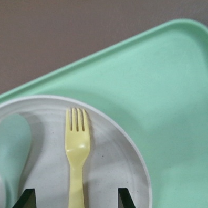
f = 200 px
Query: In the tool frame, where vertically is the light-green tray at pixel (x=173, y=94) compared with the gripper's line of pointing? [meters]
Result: Aligning the fingers with the light-green tray at pixel (x=173, y=94), as seen in the wrist camera, takes a vertical move of 0.082 meters up.
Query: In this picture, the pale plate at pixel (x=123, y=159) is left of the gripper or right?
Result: Relative to my fingers, the pale plate at pixel (x=123, y=159) is on my right.
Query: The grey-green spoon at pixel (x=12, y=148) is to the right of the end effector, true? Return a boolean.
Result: false
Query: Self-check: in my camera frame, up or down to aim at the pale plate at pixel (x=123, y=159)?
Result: To line up on the pale plate at pixel (x=123, y=159), the camera view shows the gripper should go up.
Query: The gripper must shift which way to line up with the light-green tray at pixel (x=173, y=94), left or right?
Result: For alignment with the light-green tray at pixel (x=173, y=94), the direction of travel is right.
